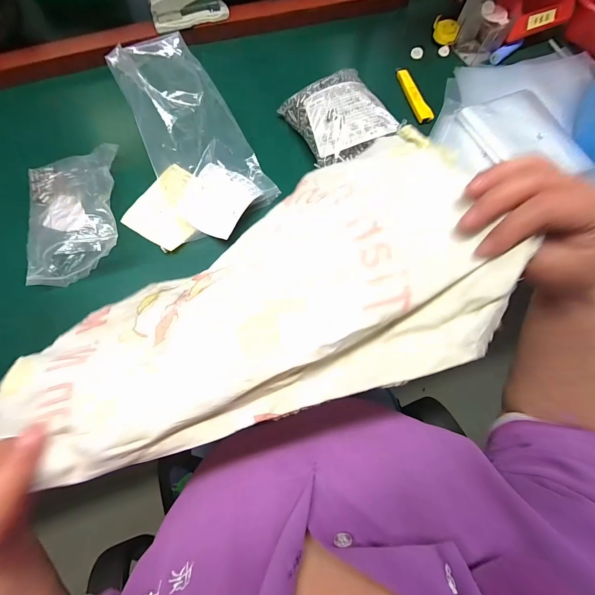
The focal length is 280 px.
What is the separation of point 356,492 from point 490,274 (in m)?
0.196

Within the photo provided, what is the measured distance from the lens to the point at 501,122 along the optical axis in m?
0.434

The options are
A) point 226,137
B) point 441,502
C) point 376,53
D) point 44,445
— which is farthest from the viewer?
point 376,53

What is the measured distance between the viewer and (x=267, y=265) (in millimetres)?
252

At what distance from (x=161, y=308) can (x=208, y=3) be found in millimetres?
536

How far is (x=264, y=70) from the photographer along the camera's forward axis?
48.4cm

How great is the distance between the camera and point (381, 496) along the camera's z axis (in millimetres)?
223

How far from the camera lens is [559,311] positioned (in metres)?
0.239

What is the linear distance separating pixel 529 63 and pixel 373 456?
0.701 meters

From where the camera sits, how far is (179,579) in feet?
0.625

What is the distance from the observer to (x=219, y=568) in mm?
190

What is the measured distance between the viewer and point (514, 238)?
0.193m

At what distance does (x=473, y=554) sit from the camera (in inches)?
6.94

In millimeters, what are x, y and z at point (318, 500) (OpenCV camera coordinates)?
(16, 160, 219)

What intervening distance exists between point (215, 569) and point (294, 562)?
60 mm

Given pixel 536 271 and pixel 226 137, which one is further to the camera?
pixel 226 137

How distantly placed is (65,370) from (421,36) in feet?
2.426

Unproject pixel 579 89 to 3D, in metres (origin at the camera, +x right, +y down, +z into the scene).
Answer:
(0.454, -0.337, 0.477)

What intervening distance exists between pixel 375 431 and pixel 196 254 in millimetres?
313

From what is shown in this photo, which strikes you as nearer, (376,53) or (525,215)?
(525,215)

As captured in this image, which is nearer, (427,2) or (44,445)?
(44,445)

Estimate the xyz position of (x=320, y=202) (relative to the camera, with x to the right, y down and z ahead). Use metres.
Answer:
(0.022, -0.095, 0.284)

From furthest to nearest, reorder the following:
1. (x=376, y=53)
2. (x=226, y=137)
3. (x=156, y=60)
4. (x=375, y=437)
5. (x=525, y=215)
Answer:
1. (x=376, y=53)
2. (x=226, y=137)
3. (x=156, y=60)
4. (x=375, y=437)
5. (x=525, y=215)
